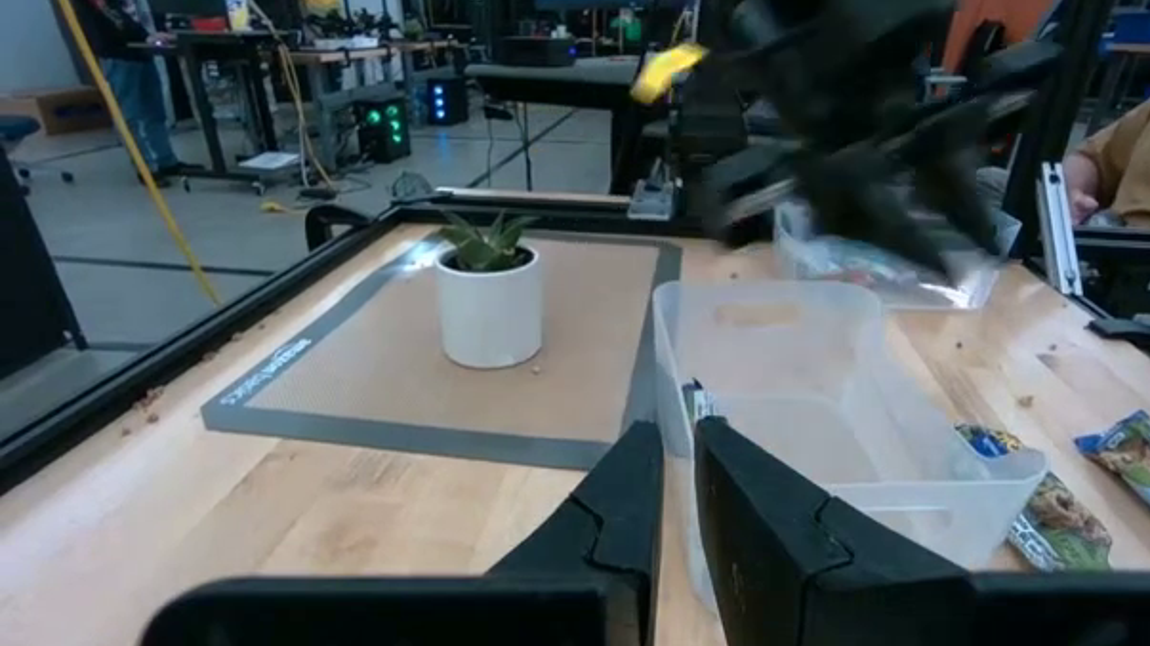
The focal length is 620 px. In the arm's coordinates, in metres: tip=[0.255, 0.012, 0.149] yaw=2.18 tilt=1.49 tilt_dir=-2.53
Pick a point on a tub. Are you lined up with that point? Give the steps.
Tub: at (841, 420)
Where the gripper would land if lowered vertically: below the image
Error right in the image ≈ 0.139 m
Error up in the image ≈ 0.250 m
Image right, in the arm's axes = (cos(yaw), sin(yaw)) = (cos(2.18), sin(2.18)) = (-0.572, 0.820)
Image up, in the arm's axes = (-sin(yaw), cos(yaw)) = (-0.820, -0.572)
Move = error right · image right + error up · image up = 0.139 · (-0.572, 0.820) + 0.250 · (-0.820, -0.572) = (-0.285, -0.029) m
Target = tip + move = (0.255, 0.012) + (-0.285, -0.029) = (-0.030, -0.017) m
Distance to move = √((-0.285)² + (-0.029)²) = 0.286 m
Lined up (within 0.02 m)? 0.286 ≥ 0.02, so no
